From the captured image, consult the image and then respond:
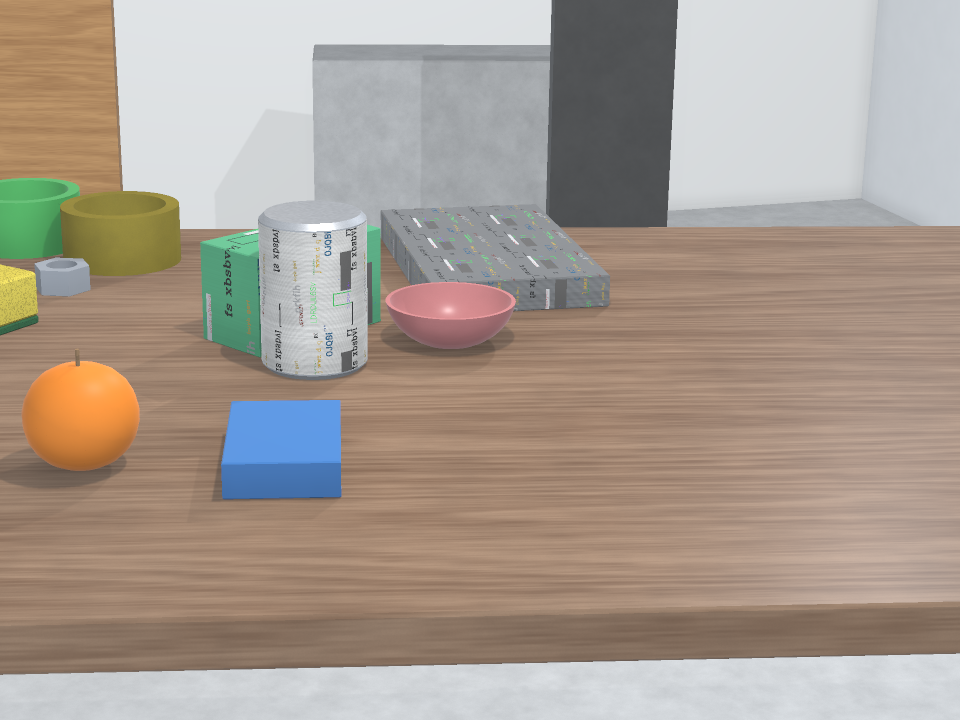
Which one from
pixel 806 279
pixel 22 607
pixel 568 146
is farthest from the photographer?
pixel 568 146

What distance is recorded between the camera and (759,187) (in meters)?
5.542

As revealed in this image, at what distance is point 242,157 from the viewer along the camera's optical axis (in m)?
5.018

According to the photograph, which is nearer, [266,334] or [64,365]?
[64,365]

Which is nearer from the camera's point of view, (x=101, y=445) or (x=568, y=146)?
(x=101, y=445)

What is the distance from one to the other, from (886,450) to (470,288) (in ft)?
1.191

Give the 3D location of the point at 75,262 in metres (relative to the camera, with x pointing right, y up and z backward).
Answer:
(-0.322, 0.078, -1.420)

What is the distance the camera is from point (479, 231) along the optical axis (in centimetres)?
150.8

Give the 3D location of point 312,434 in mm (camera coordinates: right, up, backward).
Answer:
(-100, -44, -1061)

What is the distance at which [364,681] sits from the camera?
2665 millimetres

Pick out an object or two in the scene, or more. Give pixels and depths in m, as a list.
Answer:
- nut [62, 277]: 1.395 m

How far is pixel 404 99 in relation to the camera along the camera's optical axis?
14.606ft

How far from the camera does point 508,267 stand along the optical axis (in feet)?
4.603

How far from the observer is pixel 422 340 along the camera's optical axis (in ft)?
4.194

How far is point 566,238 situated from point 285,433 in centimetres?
49.0

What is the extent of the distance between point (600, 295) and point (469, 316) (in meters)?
0.118

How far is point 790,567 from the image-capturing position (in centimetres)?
94.9

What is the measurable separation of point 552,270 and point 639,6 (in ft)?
8.204
